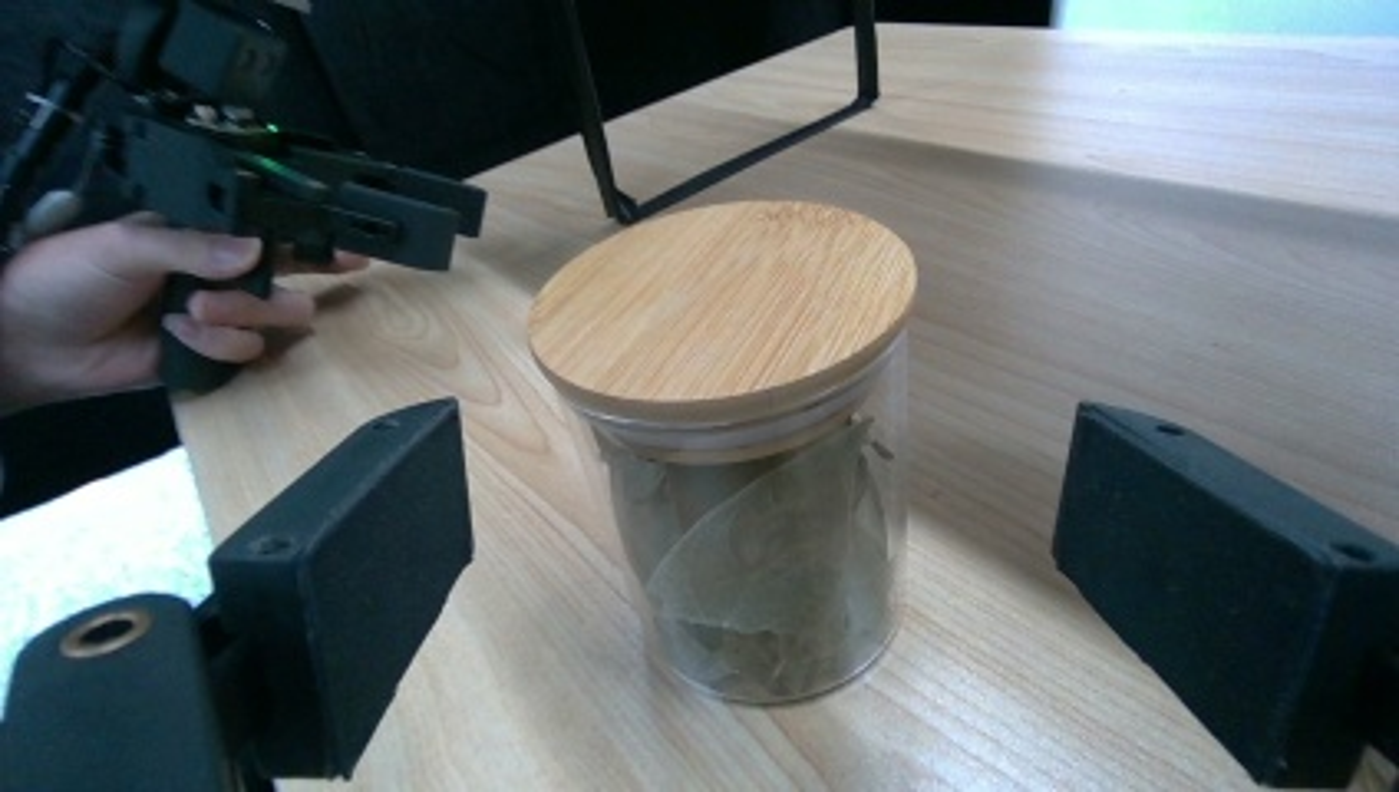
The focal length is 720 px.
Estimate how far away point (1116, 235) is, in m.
0.275
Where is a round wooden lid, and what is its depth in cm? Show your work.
Position in the image: (720, 311)
Endpoints: (533, 337), (913, 290)
Apparent span = √((913 − 533)² + (337 − 290)²) = 383 px
Actual span ≈ 6.2 cm
Depth = focal length × actual span ÷ apparent span = 720 × 6.2 ÷ 383 = 11.7 cm
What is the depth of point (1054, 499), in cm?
18.0
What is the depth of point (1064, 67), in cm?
44.8
